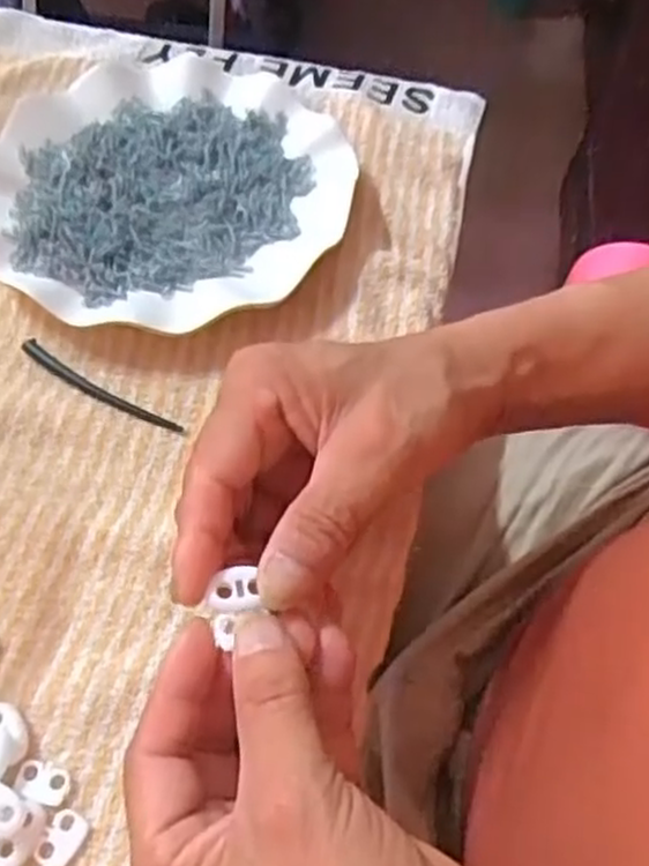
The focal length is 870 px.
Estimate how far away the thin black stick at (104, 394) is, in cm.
38.6
